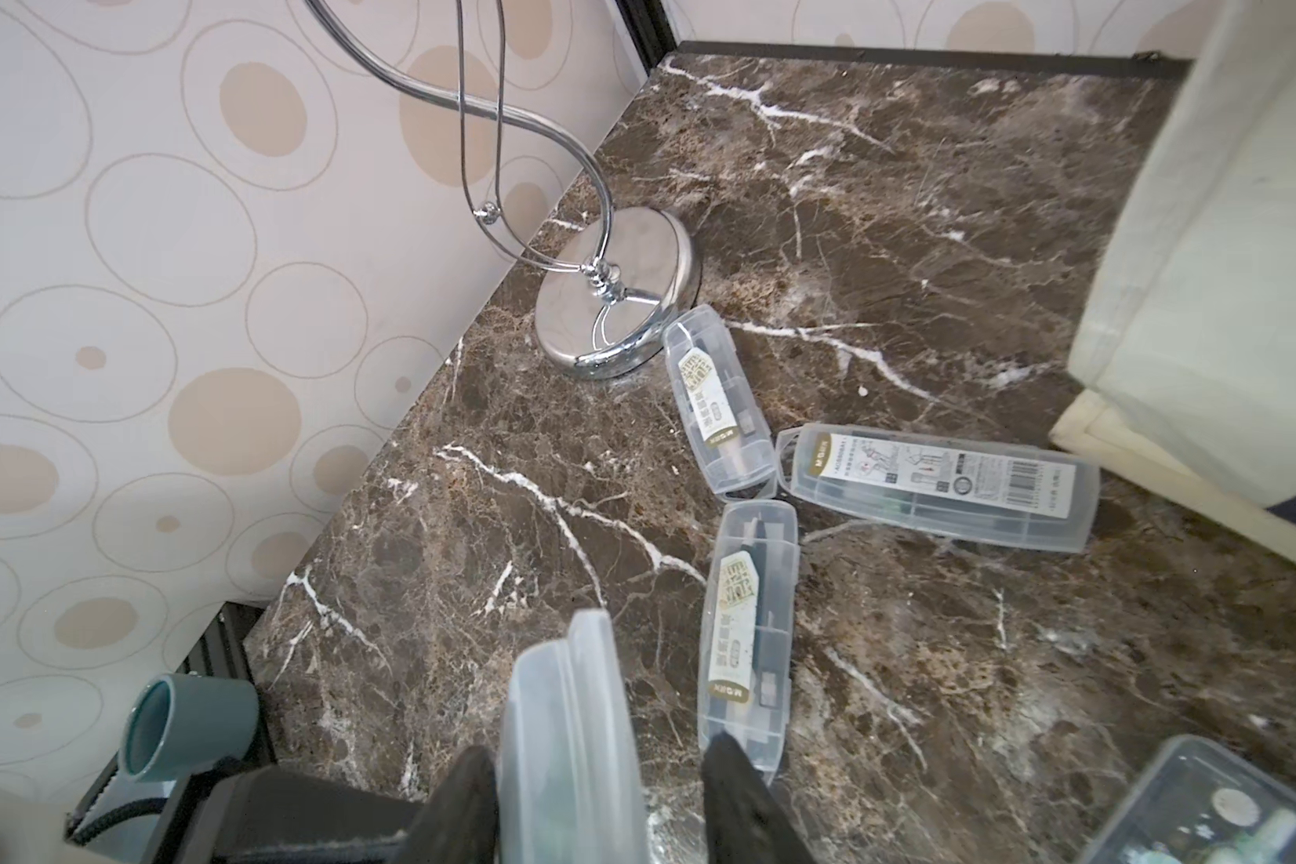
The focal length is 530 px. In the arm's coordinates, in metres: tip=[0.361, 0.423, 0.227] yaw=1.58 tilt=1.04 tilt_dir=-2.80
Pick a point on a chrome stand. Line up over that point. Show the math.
Chrome stand: at (623, 276)
Where the gripper would land: (600, 767)
Gap right in the image ≈ -0.077 m (measured parallel to the ground, though from here the point appears right of the landing spot)
Gap up in the image ≈ 0.315 m
Image right, in the arm's axes = (cos(yaw), sin(yaw)) = (cos(1.58), sin(1.58)) = (-0.009, 1.000)
Image up, in the arm's axes = (-sin(yaw), cos(yaw)) = (-1.000, -0.009)
Move = gap right × image right + gap up × image up = -0.077 × (-0.009, 1.000) + 0.315 × (-1.000, -0.009) = (-0.314, -0.080) m
New position = tip + move = (0.361, 0.423) + (-0.314, -0.080) = (0.047, 0.343) m
Length of the move = √((-0.314)² + (-0.080)²) = 0.324 m
Already lined up (within 0.02 m)? 0.324 ≥ 0.02, so no
